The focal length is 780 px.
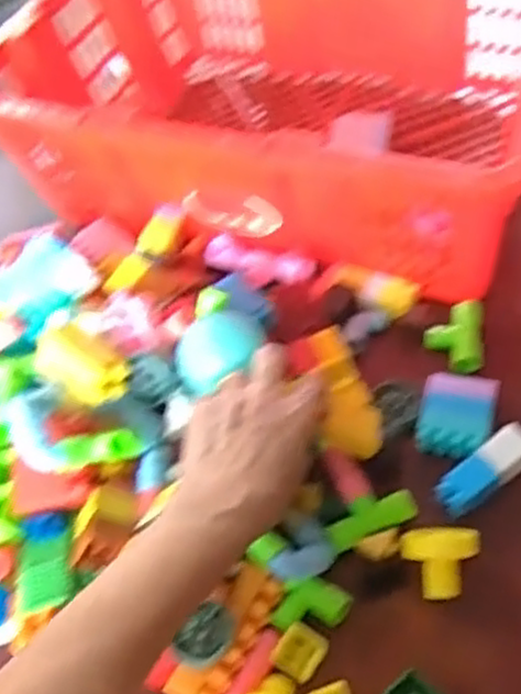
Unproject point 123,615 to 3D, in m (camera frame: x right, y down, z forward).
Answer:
(-0.065, 0.129, 0.380)

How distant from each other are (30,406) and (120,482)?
81 millimetres

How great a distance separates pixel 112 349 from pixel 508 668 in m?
0.338

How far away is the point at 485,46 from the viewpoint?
76.7 centimetres

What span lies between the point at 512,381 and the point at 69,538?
1.059 ft

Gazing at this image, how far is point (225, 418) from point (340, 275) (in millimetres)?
226

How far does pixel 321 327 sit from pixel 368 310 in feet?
0.146

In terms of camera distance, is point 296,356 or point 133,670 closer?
point 133,670

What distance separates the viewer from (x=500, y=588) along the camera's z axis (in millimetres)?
471

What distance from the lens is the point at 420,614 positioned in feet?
1.557

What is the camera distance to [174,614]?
392 mm

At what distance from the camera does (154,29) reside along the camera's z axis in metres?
0.886

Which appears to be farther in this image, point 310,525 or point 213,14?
point 213,14

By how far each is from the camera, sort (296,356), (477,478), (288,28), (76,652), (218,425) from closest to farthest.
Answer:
(76,652) → (218,425) → (477,478) → (296,356) → (288,28)

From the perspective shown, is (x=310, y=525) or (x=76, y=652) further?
(x=310, y=525)

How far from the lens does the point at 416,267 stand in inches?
24.22

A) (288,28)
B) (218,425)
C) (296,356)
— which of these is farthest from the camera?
(288,28)

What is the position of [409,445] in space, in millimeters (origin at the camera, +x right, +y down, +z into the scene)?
(107, 70, 551)

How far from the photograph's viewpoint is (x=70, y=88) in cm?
78.2

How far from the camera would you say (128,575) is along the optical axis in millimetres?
393

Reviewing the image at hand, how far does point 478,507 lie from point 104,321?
288mm

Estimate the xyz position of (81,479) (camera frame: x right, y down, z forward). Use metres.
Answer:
(-0.114, 0.086, 0.518)

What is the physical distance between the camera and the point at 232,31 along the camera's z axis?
0.879 meters
